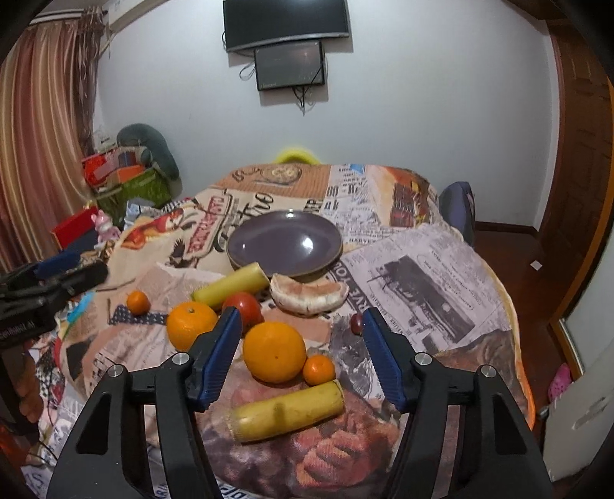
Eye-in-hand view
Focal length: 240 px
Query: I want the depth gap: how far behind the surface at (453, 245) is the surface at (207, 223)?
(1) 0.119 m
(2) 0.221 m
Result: 1
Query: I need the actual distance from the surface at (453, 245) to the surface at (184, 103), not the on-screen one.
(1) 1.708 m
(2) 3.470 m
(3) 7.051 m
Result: 1
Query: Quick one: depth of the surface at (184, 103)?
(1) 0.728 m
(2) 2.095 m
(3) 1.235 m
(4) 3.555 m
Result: 3
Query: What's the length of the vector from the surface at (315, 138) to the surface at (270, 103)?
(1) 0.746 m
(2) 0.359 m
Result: 2
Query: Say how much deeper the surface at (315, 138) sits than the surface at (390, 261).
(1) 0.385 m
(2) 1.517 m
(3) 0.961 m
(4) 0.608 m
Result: 3
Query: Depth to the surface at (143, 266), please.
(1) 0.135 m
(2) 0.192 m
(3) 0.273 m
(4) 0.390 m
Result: 4
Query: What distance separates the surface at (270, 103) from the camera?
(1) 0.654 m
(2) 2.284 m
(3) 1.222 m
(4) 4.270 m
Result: 3
